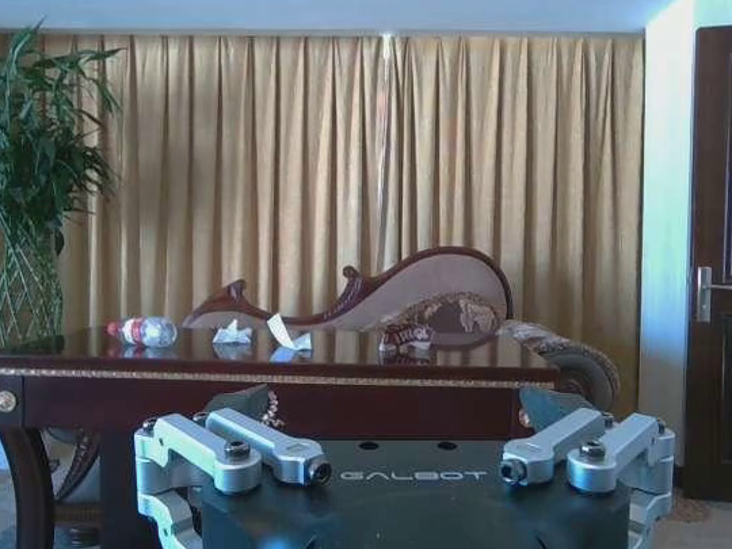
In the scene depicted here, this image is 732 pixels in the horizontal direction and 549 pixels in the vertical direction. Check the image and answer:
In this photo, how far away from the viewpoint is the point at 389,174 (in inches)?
125.12

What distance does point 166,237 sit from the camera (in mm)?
3255

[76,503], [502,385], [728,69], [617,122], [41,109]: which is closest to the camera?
[502,385]

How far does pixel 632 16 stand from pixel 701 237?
49.93 inches

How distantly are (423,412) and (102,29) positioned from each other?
3.013 meters

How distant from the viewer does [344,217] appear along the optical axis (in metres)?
3.193

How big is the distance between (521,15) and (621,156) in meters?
1.071

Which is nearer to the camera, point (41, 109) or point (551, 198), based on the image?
point (41, 109)

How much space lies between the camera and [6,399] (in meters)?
1.108

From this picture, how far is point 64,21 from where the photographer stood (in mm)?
2863

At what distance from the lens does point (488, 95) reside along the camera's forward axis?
3.194 m

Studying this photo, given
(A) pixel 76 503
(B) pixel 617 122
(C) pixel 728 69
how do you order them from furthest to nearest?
(B) pixel 617 122
(C) pixel 728 69
(A) pixel 76 503

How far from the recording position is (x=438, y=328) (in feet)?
7.758

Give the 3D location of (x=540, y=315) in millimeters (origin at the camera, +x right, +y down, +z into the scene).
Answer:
(1057, 246, 3210)

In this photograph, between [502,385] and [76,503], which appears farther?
[76,503]

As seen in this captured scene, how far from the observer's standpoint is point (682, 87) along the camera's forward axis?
239.1 centimetres

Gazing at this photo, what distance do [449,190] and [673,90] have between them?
125.7cm

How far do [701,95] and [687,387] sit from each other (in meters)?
1.253

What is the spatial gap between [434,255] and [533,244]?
867 millimetres

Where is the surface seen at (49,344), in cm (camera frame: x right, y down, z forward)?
(-73.2, 16.3, 122.4)

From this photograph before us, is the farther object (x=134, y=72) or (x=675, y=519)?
(x=134, y=72)

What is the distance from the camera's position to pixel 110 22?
2875 mm

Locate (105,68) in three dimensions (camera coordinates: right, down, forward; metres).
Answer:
(-1.587, -1.256, 3.214)
